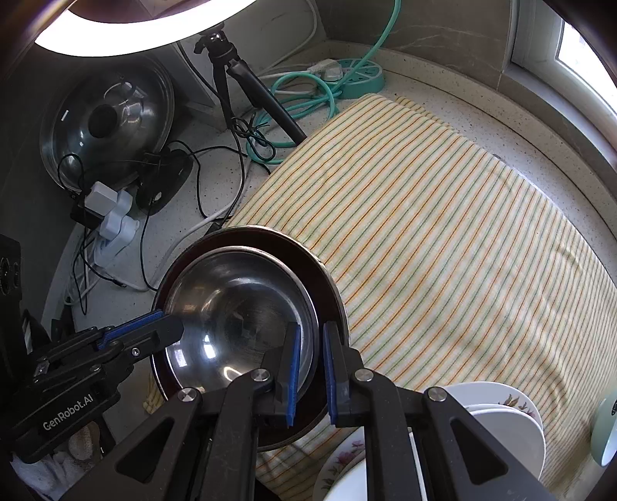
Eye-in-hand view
[request] State how much farther from the camera the spot at (149, 290) is than the spot at (315, 299). Measure in millimeters. Leave out the unit.
[reply] 158
[request] The spot at (445, 167) closer than 400 millimeters to the lens? Yes or no?
[reply] yes
[request] please estimate depth for the spot at (403, 367)
Measure in millimeters. Leave out the unit.
[reply] 162
[request] Can you estimate how far the spot at (210, 156) is from the spot at (156, 311)? Measure in millimeters. Leave out the unit.
[reply] 294
[request] Tell me how far it is between the spot at (426, 282) and the spot at (403, 367). Measure in millimeters. Leave out the unit.
[reply] 68
[request] distance camera the spot at (210, 156)
Measure in millimeters. Leave out the unit.
[reply] 335
